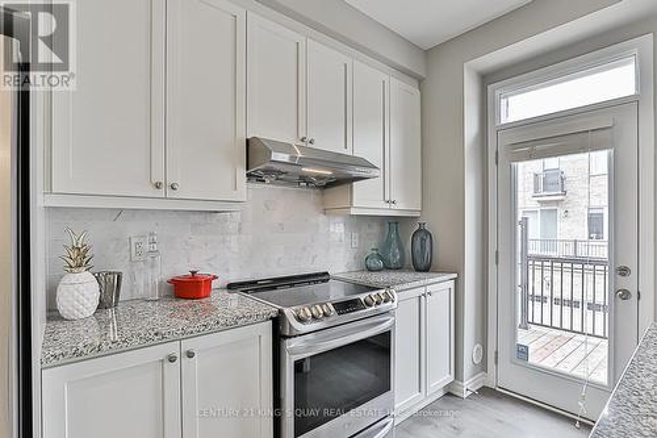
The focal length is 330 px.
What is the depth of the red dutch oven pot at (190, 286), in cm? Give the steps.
Endpoints: (169, 279), (217, 279)
Actual span ≈ 25.5 cm
Apparent span = 217 - 169 = 48 px
Depth = focal length * actual span / apparent span = 330 * 25.5 / 48 = 175.3 cm
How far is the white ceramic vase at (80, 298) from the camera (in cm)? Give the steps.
Endpoints: (77, 272), (77, 319)
Actual span ≈ 19.5 cm
Apparent span = 319 - 272 = 47 px
Depth = focal length * actual span / apparent span = 330 * 19.5 / 47 = 136.9 cm
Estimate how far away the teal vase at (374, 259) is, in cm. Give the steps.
Endpoints: (374, 247), (374, 271)
Actual span ≈ 20.4 cm
Apparent span = 271 - 247 = 24 px
Depth = focal length * actual span / apparent span = 330 * 20.4 / 24 = 280.5 cm
